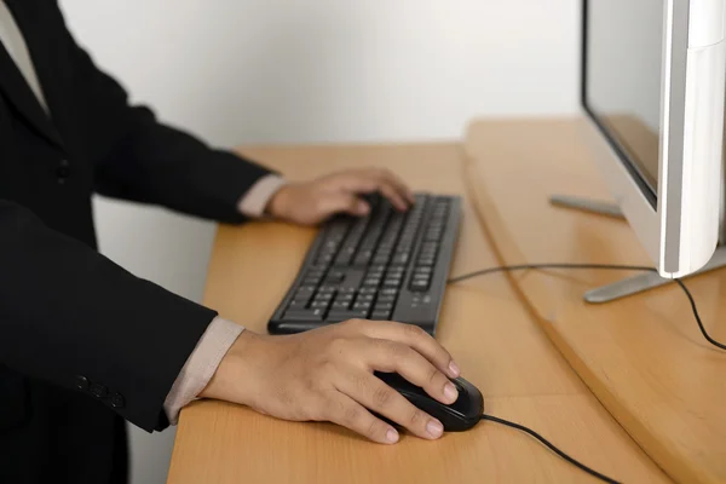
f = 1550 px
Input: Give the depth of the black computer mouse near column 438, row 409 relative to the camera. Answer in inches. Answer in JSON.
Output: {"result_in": 46.1}
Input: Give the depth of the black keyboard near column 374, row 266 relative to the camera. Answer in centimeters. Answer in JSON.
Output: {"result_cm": 148.6}
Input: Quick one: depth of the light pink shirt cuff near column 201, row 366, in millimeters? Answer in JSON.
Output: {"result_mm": 1227}
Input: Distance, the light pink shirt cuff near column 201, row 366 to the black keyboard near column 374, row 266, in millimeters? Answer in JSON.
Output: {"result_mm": 303}
